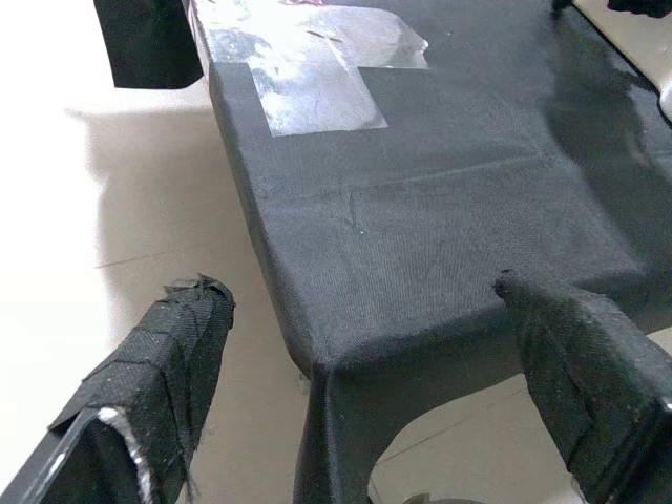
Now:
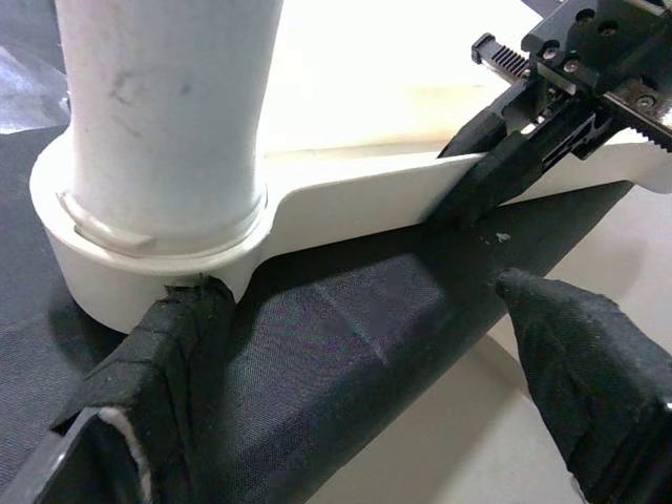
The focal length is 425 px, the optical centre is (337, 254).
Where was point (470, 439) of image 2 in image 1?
hidden
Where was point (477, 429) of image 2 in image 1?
hidden
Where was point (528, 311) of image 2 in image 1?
on the gripper
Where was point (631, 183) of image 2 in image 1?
out of view
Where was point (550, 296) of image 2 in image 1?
on the gripper
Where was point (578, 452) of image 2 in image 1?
on the gripper
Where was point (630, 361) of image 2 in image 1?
on the gripper
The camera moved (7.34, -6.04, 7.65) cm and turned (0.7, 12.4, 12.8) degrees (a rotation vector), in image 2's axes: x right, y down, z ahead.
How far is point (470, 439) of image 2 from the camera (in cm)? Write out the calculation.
In image 1: hidden, so can't triangulate
Depth ≈ 80.6 cm
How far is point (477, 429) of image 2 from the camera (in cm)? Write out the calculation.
In image 1: hidden, so can't triangulate
Depth ≈ 81.3 cm
